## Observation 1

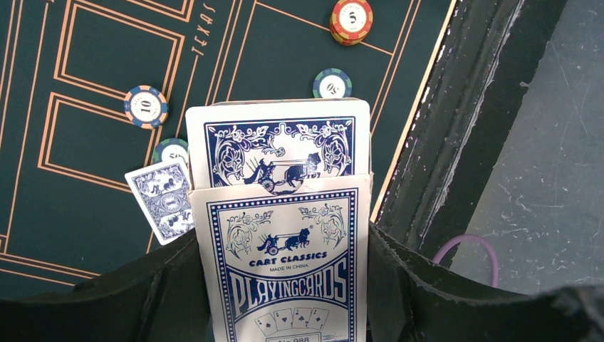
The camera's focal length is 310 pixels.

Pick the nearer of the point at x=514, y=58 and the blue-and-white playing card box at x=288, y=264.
blue-and-white playing card box at x=288, y=264
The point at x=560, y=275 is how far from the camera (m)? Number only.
0.394
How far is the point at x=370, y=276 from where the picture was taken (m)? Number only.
0.113
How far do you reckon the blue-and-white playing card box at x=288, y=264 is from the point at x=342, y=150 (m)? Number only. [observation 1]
0.047
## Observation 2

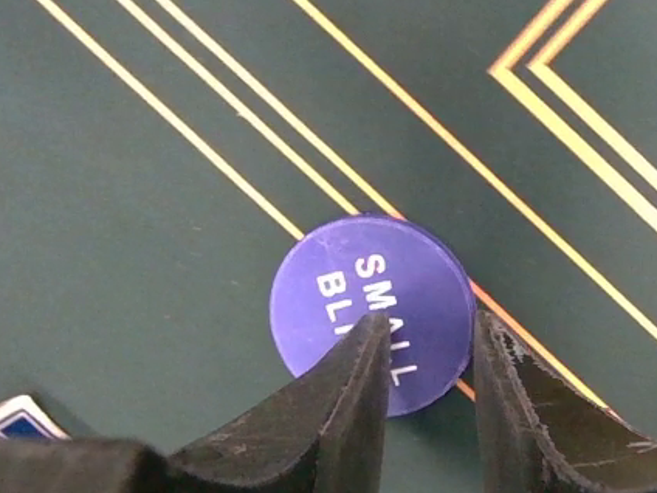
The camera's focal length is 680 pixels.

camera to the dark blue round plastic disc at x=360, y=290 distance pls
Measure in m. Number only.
0.152
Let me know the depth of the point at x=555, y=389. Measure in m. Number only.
0.095
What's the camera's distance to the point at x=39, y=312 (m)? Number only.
0.184
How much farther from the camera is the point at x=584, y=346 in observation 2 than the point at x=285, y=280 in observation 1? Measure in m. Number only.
0.026
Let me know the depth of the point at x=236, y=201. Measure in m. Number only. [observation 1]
0.106
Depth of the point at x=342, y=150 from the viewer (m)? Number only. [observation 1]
0.109
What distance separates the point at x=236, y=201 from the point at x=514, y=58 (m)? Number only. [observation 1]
0.366
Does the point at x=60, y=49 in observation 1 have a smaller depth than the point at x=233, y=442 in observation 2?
No.
